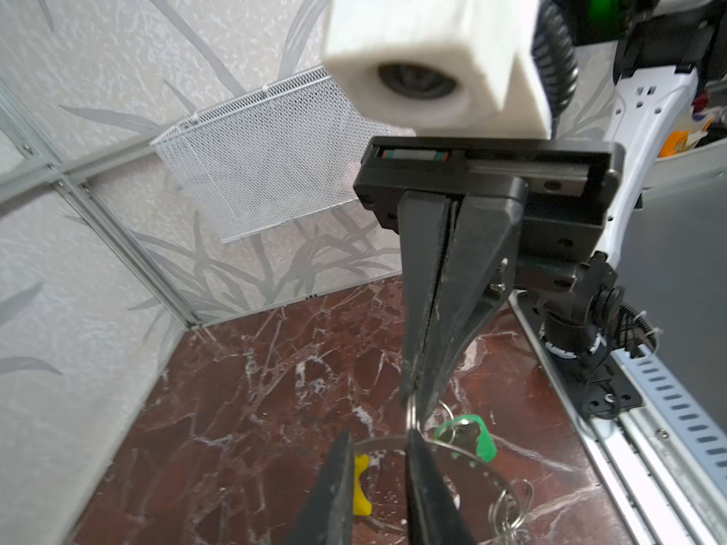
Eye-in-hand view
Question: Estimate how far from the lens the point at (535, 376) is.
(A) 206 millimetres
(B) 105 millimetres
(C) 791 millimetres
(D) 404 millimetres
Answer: D

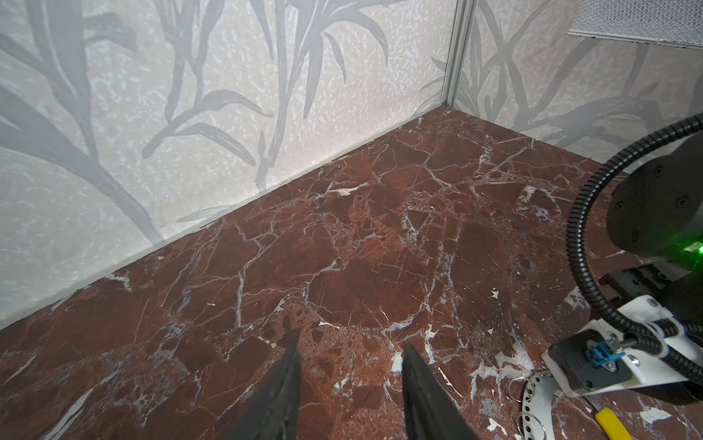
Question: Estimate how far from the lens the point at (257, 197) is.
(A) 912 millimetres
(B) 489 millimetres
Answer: B

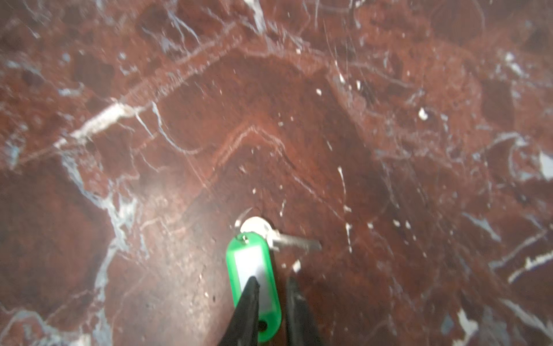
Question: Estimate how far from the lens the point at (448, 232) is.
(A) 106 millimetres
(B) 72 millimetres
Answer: A

